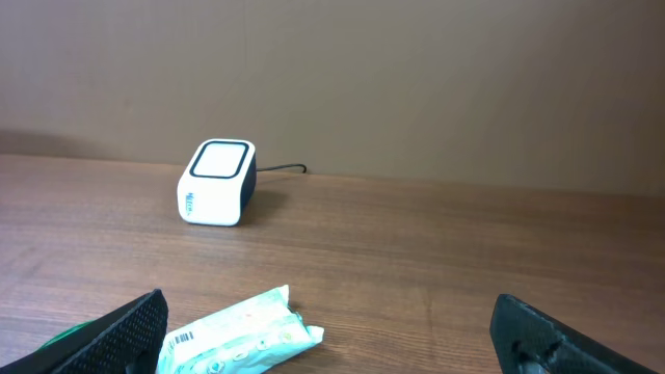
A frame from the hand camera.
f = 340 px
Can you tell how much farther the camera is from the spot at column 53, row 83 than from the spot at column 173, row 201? ~100 mm
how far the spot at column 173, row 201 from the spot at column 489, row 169 ~541 mm
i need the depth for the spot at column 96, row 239 ~432 mm
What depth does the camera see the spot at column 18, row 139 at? ~687 mm
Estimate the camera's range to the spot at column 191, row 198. ~452 mm
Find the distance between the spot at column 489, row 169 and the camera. ~602 mm
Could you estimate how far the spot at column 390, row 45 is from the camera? ~533 mm
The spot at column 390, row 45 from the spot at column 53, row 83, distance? ~624 mm
